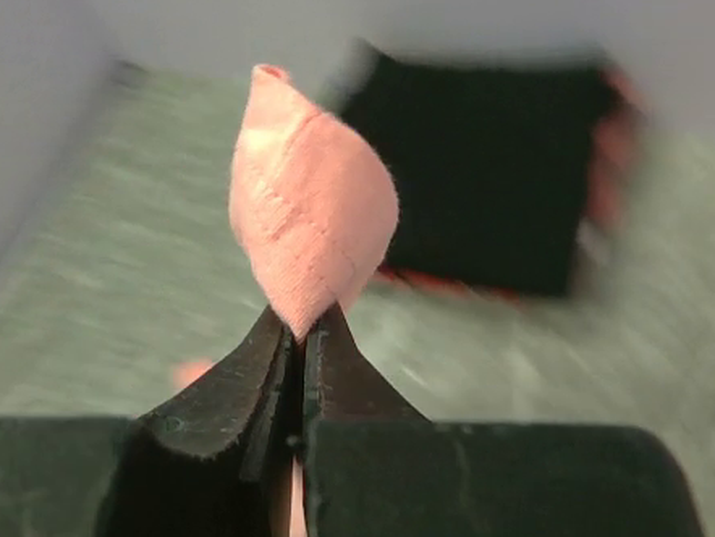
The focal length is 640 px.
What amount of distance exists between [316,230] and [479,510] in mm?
93

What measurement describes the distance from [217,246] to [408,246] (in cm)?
24.6

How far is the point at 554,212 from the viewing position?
490 millimetres

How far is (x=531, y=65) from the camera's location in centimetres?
55.0

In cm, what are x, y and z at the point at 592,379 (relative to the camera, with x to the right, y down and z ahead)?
(18.5, 8.7, 51.6)

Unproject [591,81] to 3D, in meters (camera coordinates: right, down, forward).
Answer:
(0.190, -0.152, 0.516)

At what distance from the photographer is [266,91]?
125 mm

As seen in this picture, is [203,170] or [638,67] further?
[203,170]

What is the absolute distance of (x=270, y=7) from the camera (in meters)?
0.647

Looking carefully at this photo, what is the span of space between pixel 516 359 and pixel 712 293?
162 mm

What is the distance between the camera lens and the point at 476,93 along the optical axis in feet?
1.822

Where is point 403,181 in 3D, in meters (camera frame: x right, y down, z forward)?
(0.038, -0.073, 0.536)

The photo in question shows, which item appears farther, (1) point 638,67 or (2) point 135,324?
(2) point 135,324

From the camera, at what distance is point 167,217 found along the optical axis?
2.321ft

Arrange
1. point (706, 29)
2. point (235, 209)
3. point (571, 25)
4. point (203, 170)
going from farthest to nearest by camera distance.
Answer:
point (203, 170)
point (571, 25)
point (706, 29)
point (235, 209)

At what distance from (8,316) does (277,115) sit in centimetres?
70.4

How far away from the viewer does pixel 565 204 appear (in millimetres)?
490

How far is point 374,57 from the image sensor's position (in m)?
0.596

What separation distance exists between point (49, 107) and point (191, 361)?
16.33 inches

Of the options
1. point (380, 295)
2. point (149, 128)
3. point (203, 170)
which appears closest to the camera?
point (380, 295)

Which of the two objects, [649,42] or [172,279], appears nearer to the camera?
[649,42]

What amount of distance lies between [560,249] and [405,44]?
272mm

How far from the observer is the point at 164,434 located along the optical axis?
71mm
